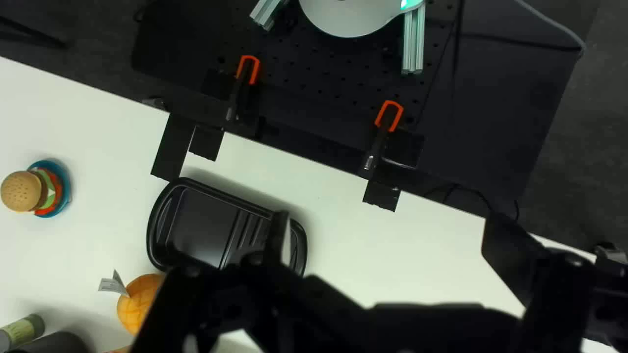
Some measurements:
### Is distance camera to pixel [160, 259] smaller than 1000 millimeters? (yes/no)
yes

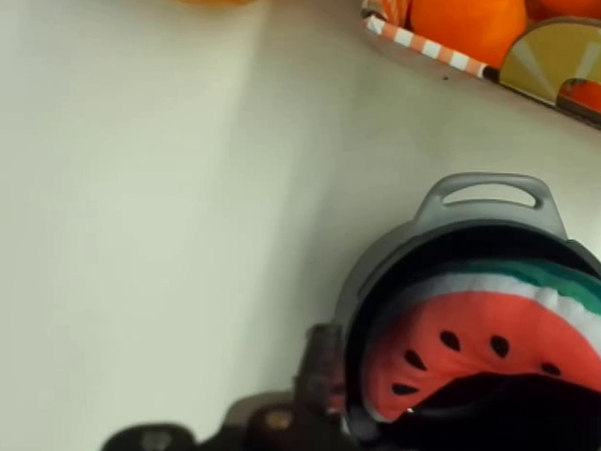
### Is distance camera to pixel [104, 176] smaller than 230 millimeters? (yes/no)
no

